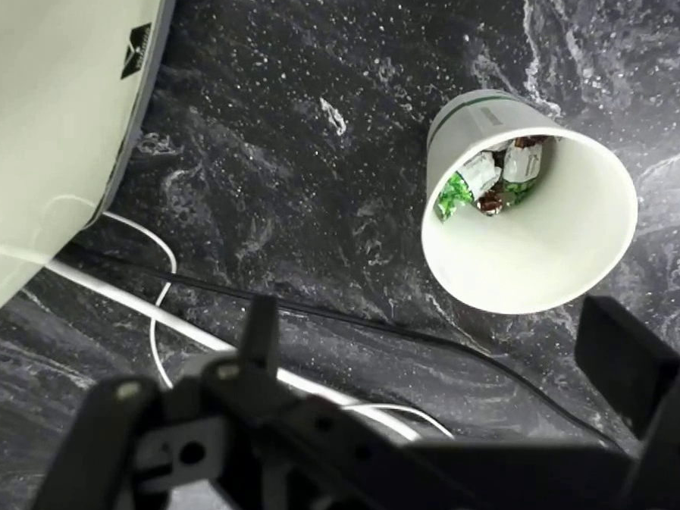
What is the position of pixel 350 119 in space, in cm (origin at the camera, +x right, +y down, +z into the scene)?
(0.6, -7.9, 32.5)

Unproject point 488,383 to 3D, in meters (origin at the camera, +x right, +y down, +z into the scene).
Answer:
(0.114, 0.100, 0.433)

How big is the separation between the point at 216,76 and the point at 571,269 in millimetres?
215

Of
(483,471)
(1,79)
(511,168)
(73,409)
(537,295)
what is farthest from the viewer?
(73,409)

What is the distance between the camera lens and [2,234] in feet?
0.70

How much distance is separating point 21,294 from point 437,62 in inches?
12.85

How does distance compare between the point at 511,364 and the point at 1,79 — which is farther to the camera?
the point at 511,364

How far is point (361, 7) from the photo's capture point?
29.5cm

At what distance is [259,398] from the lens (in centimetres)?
10.5

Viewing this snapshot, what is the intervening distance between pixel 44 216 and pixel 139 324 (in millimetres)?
174

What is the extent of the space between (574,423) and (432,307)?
0.539 ft

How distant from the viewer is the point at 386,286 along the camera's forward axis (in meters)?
0.39

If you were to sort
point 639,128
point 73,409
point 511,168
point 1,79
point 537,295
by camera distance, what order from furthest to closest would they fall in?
point 73,409, point 639,128, point 511,168, point 537,295, point 1,79

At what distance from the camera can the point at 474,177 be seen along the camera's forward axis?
298 mm

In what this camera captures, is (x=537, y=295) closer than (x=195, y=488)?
Yes

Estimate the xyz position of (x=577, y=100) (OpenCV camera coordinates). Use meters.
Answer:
(0.134, -0.088, 0.319)

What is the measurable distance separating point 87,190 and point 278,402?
23.4 cm

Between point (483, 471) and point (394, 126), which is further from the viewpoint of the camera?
point (394, 126)

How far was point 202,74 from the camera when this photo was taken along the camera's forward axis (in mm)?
313

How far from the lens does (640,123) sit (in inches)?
12.81

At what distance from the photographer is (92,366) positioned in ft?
1.41

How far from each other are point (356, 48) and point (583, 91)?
5.09 inches

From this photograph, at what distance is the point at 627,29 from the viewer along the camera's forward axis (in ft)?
0.98
